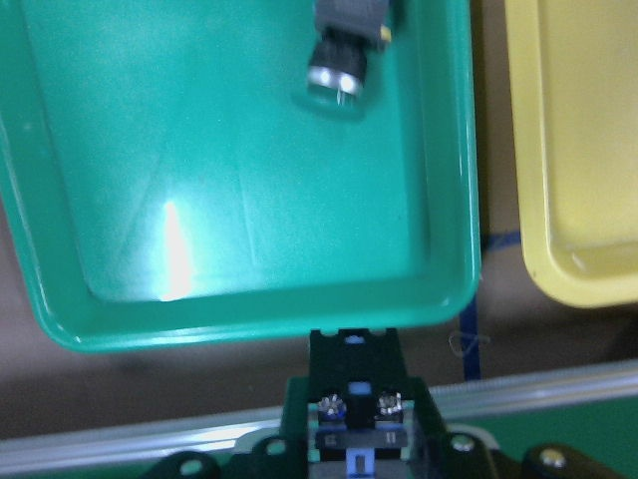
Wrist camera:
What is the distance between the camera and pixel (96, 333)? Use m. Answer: 0.268 m
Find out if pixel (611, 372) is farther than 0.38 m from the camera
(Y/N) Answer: N
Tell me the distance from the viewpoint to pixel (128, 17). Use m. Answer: 0.245 m
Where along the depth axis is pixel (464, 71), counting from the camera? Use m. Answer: 0.221 m
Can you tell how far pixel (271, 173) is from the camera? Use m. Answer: 0.261 m
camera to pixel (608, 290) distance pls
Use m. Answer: 0.238 m
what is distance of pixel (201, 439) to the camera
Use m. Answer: 0.234 m
